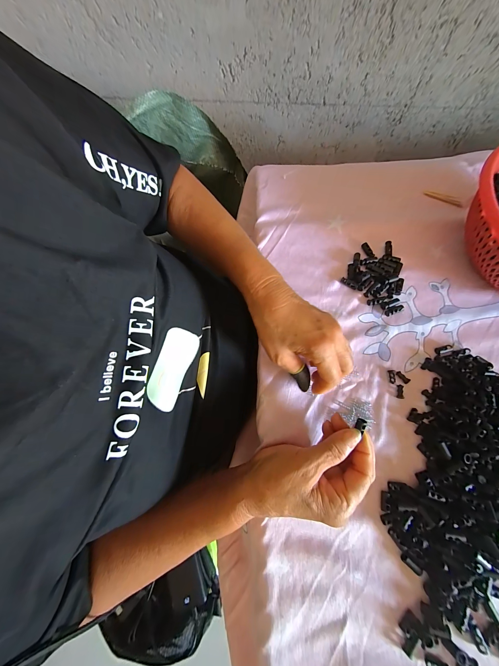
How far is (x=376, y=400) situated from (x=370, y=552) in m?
0.154

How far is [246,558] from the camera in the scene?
306mm

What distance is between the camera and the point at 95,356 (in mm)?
167

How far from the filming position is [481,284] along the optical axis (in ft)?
1.113

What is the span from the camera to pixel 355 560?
24.3 centimetres

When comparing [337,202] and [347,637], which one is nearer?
[347,637]

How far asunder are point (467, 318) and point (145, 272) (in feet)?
1.330

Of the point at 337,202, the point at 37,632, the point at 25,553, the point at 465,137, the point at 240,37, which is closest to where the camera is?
the point at 25,553

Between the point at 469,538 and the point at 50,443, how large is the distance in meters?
0.375

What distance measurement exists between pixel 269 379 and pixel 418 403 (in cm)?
18.5

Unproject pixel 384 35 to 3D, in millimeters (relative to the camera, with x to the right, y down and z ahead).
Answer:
(247, -545, 437)

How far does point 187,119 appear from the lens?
16.91 inches

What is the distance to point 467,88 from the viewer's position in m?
0.505

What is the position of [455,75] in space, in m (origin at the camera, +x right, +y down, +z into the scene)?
(0.422, -0.526, 0.487)

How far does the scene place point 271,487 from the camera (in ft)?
0.689

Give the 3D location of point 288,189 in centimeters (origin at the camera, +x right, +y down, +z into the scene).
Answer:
(6.5, -24.0, 39.7)

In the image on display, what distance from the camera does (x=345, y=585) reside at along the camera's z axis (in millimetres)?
236

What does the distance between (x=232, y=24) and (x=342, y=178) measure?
356 mm

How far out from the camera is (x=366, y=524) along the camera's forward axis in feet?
0.826

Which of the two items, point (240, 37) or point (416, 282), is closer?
point (416, 282)

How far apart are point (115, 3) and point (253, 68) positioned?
25.3cm

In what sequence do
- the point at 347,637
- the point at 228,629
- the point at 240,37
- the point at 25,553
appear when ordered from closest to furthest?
the point at 25,553 < the point at 347,637 < the point at 228,629 < the point at 240,37

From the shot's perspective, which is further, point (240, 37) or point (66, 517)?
point (240, 37)
